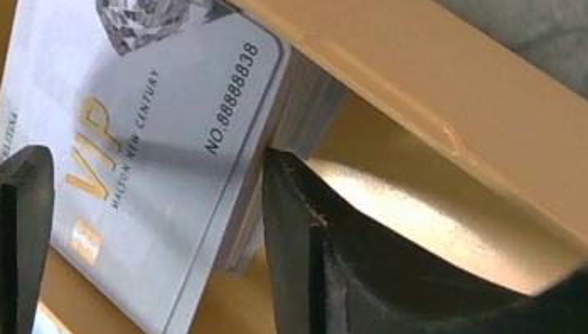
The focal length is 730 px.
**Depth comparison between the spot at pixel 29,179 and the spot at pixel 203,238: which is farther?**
The spot at pixel 203,238.

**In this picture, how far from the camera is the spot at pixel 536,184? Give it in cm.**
About 9.7 cm.

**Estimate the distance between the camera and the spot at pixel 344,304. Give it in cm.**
About 7.9 cm.

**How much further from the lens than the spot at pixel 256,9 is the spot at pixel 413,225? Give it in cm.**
About 5.4 cm.

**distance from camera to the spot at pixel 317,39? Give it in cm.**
About 10.2 cm.

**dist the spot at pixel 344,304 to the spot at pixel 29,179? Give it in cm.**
About 6.9 cm.

